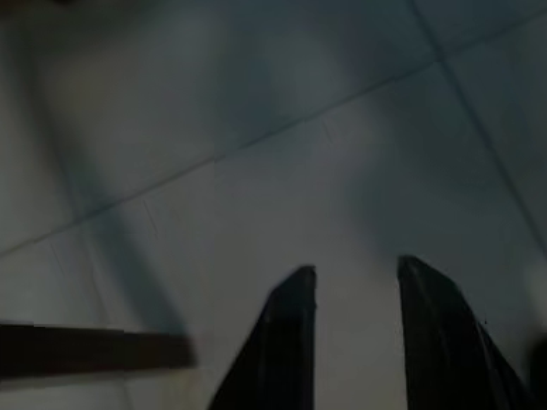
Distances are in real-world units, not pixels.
Distance between pixel x=90, y=278 and pixel x=282, y=290 please
Tell me briefly.

Approximately 78.4 cm.

Estimate the camera's range to pixel x=437, y=61. Tell me briefly.

Estimated at 79.2 cm.

distance from camera to pixel x=106, y=44? Tell me briefly.

Pixel x=106, y=44 sits about 92.4 cm away.

How far away does pixel x=90, y=278 sit from the point where this was shot? Tell me briefly.

I'd say 83.1 cm.

If you measured from the camera, would pixel x=284, y=116 or pixel x=282, y=290 be closer? Tell me briefly.

That's pixel x=282, y=290.

